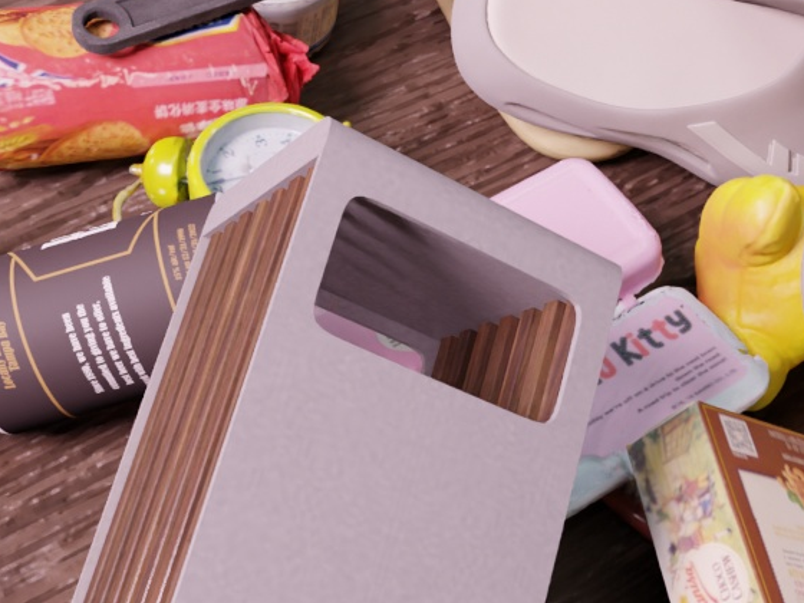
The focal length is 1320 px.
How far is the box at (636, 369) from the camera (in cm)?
57.2
